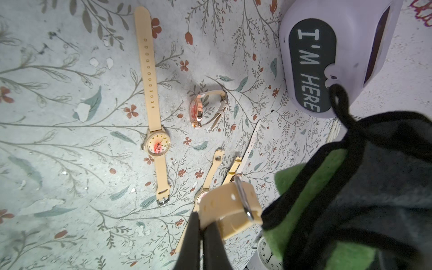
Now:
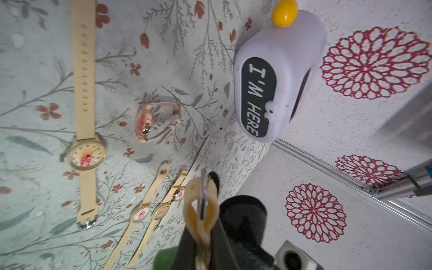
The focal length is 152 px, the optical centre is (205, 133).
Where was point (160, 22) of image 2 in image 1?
[199, 17]
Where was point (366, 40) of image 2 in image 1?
out of view
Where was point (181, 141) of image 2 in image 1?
[231, 127]
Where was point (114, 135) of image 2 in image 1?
[174, 126]
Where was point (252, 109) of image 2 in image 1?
[308, 81]
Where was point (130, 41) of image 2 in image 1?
[178, 42]
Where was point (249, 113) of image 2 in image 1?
[305, 87]
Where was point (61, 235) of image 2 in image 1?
[147, 208]
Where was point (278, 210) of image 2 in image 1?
hidden
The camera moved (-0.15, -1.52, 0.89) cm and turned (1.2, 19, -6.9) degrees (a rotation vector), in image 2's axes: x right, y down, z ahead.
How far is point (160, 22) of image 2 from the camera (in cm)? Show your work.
In image 1: (199, 17)
Lens distortion: small, but non-square pixels can throw off triangulation
Depth by eye ~ 14.5 cm
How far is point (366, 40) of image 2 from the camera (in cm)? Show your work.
In image 1: out of view, so can't triangulate
Depth by eye ~ 30.6 cm
